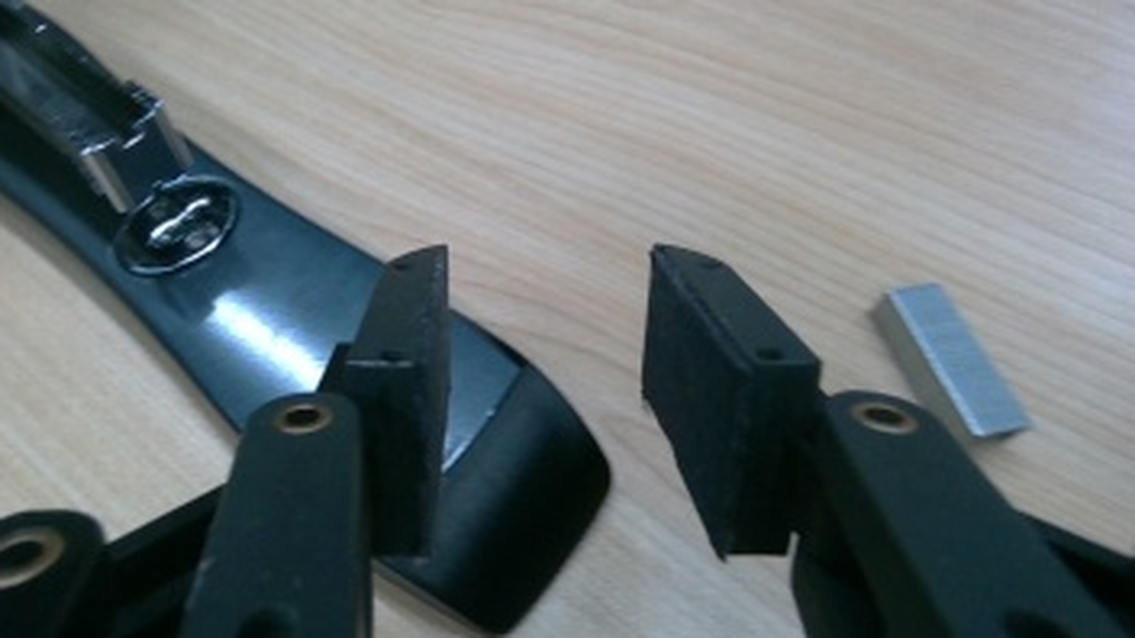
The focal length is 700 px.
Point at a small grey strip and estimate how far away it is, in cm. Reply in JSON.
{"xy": [962, 391], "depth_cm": 14.0}
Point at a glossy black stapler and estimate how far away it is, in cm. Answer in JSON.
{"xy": [246, 285], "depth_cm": 15.0}
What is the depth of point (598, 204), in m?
0.182
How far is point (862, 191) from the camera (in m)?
0.183
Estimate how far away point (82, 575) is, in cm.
5.3
